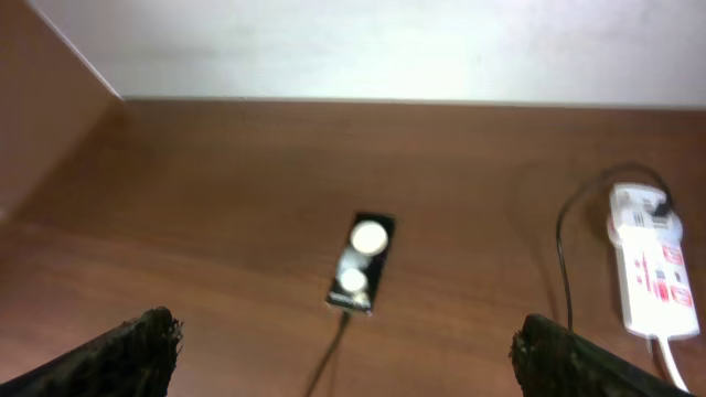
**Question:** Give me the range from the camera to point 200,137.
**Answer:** ~83.7cm.

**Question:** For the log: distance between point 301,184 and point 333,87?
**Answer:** ~25.1cm.

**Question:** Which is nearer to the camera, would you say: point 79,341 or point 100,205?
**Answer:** Point 79,341.

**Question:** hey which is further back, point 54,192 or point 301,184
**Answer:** Point 54,192.

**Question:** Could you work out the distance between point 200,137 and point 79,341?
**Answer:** ~46.5cm.

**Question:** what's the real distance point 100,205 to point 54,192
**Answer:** ~17.0cm.

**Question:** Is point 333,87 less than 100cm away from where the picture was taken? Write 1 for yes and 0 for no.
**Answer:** 1

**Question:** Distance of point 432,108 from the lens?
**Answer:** ~73.1cm.

